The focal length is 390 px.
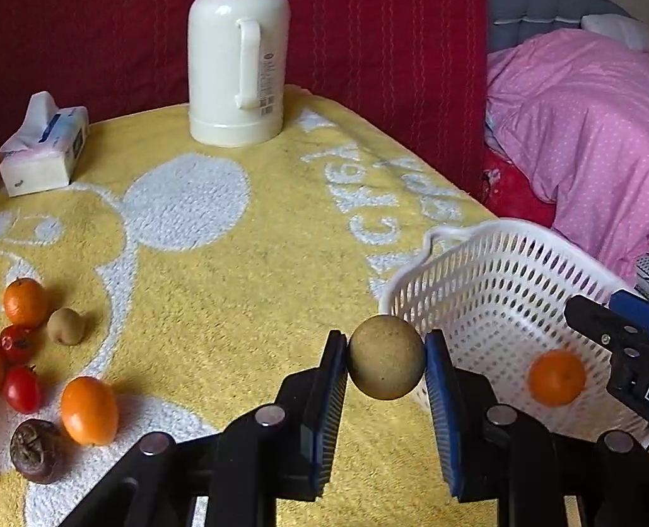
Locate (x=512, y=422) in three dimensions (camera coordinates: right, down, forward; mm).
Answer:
(40, 36, 73)

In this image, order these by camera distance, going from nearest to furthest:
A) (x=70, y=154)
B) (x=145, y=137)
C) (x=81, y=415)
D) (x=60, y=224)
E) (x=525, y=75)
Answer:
(x=81, y=415) < (x=60, y=224) < (x=70, y=154) < (x=145, y=137) < (x=525, y=75)

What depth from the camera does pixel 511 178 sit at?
1.20 meters

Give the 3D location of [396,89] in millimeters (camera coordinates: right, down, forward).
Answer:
(193, -491, 1007)

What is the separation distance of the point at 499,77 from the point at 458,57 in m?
0.33

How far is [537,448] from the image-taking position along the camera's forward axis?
64 mm

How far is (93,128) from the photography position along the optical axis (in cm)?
45.6

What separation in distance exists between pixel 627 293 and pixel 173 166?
43.4cm

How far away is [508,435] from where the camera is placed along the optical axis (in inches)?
2.72

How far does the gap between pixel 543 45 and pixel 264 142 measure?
1373mm

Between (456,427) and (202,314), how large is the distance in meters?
0.22

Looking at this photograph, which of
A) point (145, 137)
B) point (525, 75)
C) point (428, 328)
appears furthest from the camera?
point (525, 75)

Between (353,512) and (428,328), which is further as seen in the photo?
(428,328)

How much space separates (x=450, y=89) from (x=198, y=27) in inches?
36.39

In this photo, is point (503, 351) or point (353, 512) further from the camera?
point (503, 351)

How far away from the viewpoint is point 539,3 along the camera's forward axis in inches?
48.25

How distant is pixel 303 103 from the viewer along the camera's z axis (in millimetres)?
544

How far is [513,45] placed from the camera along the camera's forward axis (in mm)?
1281

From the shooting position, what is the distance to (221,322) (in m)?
0.27

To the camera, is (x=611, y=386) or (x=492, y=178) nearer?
(x=611, y=386)

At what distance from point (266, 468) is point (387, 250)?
0.27m

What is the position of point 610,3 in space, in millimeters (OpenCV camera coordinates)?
(1556, -1482, 1365)

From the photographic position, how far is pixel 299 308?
279 millimetres
